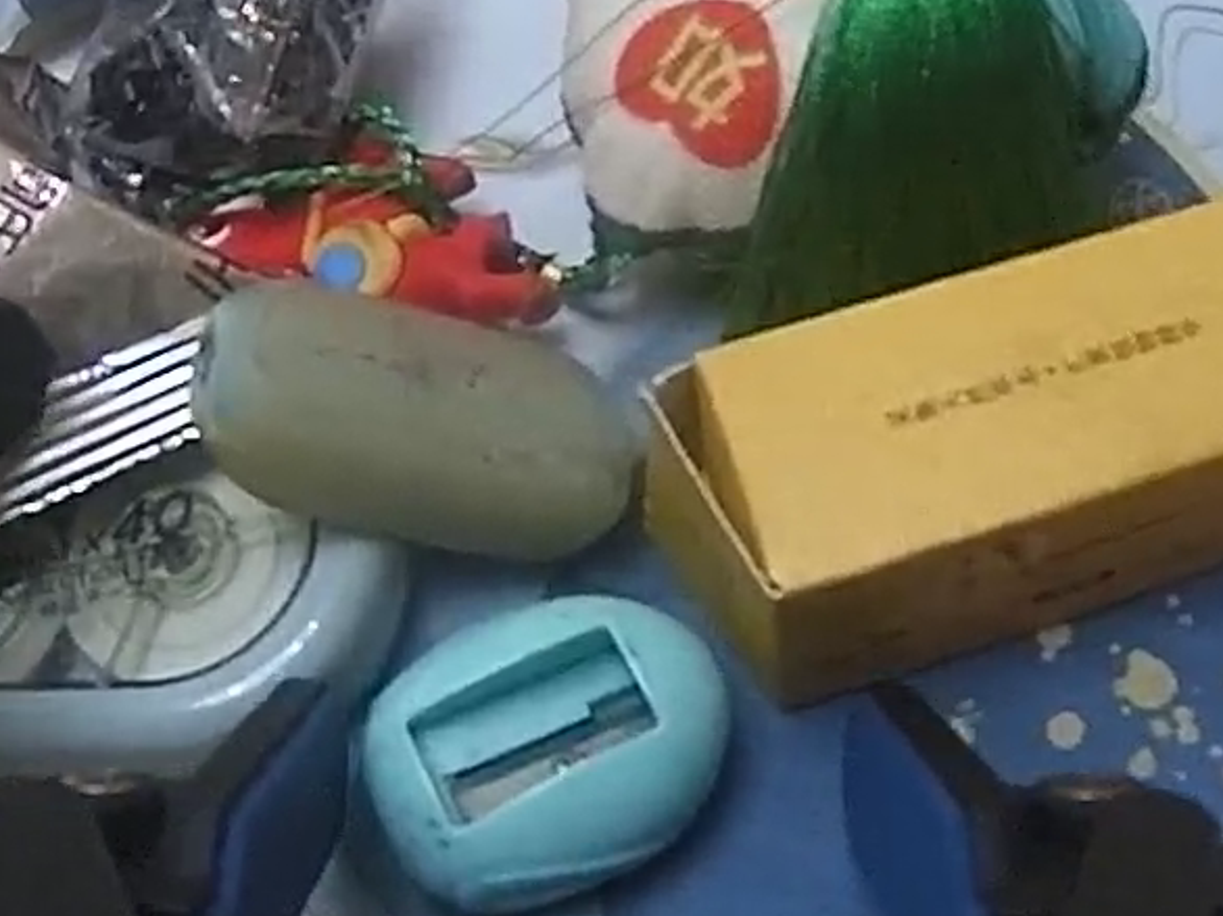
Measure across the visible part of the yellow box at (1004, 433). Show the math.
True size ≈ 4.0 cm
Opposite edges: (956, 277), (1061, 618)
Apparent size = √((1061 - 956)² + (618 - 277)²) = 357 px
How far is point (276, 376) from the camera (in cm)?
16.4
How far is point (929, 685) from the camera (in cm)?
17.5
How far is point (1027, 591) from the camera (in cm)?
16.5
